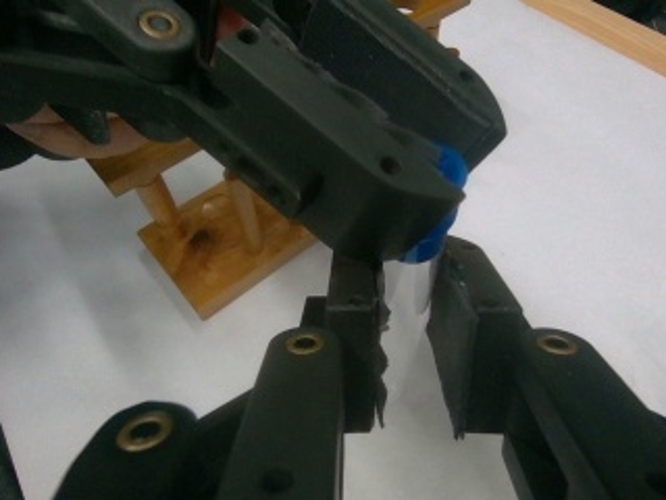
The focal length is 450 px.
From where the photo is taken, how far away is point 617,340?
22.9 centimetres

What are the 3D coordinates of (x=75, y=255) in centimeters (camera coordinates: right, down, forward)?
(-15.2, 0.3, 27.7)

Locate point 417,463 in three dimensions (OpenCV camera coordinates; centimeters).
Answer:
(3.8, 9.7, 20.2)

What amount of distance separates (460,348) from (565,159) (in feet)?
0.912

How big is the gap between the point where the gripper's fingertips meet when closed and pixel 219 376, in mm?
150

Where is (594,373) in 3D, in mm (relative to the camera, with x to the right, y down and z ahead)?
(37, 18, 62)

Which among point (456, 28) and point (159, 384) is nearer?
point (159, 384)

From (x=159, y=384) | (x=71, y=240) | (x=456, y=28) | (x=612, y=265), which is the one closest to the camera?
(x=159, y=384)

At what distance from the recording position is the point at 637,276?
250mm

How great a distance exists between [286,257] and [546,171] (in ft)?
0.607

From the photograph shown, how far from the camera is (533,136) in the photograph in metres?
0.320

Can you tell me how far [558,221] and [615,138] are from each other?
98 millimetres

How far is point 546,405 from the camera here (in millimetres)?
59

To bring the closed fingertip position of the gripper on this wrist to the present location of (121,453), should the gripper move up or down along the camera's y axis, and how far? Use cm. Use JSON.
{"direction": "down", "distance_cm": 1.8}

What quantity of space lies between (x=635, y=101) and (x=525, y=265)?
0.194 m

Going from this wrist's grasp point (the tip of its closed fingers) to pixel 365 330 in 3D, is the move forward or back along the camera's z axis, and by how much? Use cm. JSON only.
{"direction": "back", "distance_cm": 3.7}

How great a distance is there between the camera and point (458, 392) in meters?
0.080

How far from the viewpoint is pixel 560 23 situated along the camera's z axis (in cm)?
40.4

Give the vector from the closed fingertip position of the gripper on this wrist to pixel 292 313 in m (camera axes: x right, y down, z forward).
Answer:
(-0.037, 0.028, 0.137)

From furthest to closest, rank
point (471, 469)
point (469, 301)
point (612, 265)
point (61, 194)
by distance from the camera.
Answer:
point (61, 194) → point (612, 265) → point (471, 469) → point (469, 301)

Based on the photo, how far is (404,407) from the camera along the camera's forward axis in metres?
0.217

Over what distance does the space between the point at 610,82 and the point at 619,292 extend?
20.3cm

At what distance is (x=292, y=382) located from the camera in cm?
6.3

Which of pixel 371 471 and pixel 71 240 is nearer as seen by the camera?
pixel 371 471

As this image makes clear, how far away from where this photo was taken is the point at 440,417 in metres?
0.213

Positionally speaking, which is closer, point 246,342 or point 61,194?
point 246,342

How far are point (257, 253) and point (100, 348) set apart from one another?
0.094 metres
